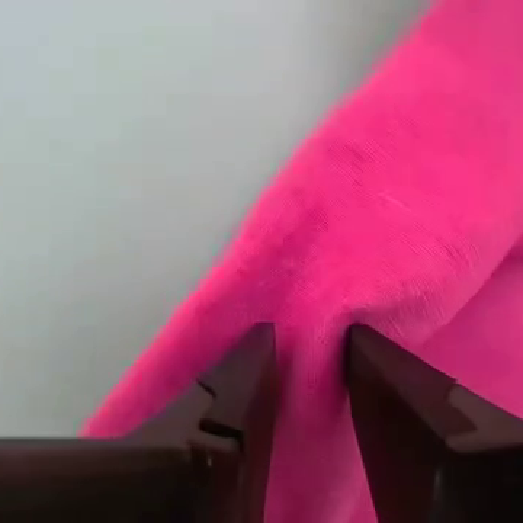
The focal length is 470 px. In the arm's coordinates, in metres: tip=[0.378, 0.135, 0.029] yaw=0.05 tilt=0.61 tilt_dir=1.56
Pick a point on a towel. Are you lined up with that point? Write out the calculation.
Towel: at (305, 327)
Where the gripper would land, going straight down: (306, 344)
Error right in the image ≈ -0.001 m
Error up in the image ≈ 0.004 m
Image right, in the arm's axes = (cos(yaw), sin(yaw)) = (cos(0.05), sin(0.05)) = (0.999, 0.050)
Image up, in the arm's axes = (-sin(yaw), cos(yaw)) = (-0.050, 0.999)
Move = error right × image right + error up × image up = -0.001 × (0.999, 0.050) + 0.004 × (-0.050, 0.999) = (-0.001, 0.004) m
New position = tip + move = (0.378, 0.135) + (-0.001, 0.004) = (0.377, 0.139) m
Distance to move = √((-0.001)² + 0.004²) = 0.004 m
Lined up (within 0.02 m)? 0.004 < 0.02, so yes
